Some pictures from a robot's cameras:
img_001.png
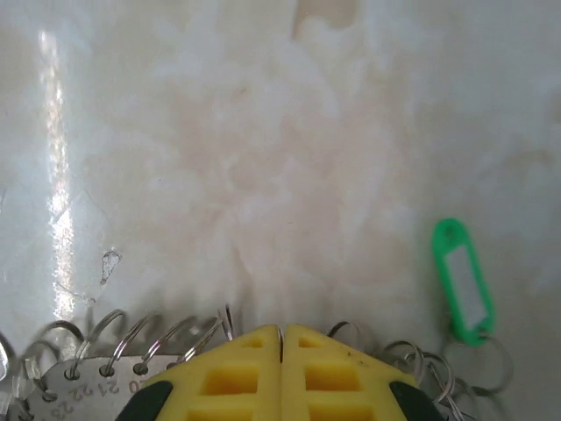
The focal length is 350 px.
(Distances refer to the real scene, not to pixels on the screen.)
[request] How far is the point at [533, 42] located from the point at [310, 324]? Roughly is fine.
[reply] About 14cm
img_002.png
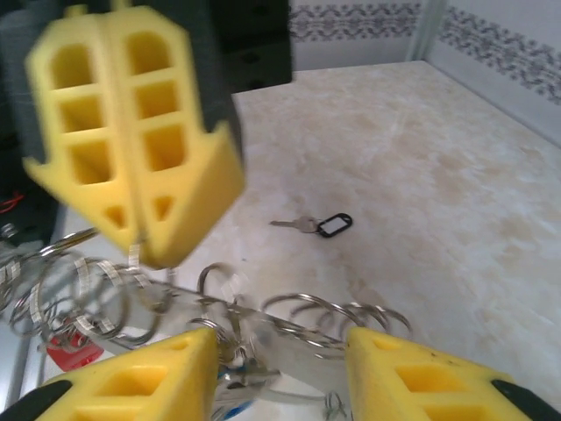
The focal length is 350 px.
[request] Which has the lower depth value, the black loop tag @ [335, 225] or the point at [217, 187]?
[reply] The point at [217, 187]
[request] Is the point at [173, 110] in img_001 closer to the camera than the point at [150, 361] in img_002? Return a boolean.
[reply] False
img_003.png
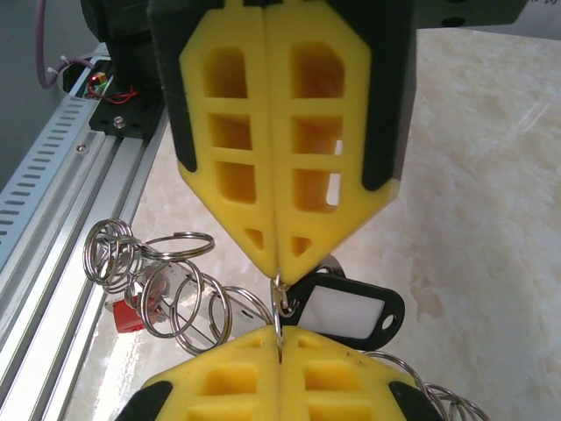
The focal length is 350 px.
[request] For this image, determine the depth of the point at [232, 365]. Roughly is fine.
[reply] About 7cm
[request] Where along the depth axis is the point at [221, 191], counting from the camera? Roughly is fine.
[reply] About 8cm
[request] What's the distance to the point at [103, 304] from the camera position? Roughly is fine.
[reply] About 28cm
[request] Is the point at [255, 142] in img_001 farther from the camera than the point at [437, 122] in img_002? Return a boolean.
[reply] False
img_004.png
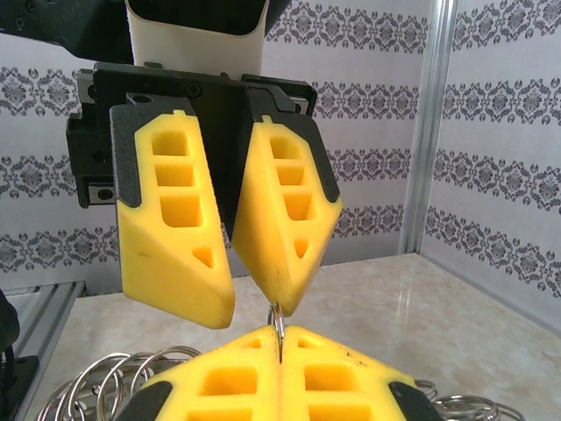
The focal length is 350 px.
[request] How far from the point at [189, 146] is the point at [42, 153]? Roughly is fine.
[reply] About 59cm
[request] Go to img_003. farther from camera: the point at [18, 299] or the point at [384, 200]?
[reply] The point at [18, 299]
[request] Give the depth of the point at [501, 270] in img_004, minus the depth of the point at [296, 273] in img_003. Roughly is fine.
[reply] 56cm
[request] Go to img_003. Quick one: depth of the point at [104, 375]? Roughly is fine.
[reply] About 25cm
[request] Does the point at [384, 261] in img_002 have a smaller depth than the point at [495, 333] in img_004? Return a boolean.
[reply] True
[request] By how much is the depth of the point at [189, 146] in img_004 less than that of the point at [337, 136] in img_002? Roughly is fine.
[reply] 42cm
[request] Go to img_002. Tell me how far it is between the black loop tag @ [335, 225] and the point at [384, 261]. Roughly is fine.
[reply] About 7cm
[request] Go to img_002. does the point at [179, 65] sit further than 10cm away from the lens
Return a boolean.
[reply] False
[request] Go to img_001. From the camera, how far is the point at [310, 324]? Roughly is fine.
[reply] About 13cm
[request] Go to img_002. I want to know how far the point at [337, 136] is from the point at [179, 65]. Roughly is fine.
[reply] About 46cm
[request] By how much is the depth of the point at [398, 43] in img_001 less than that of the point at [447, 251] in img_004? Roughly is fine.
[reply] 63cm
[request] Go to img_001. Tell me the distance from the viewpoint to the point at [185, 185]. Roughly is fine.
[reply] About 12cm
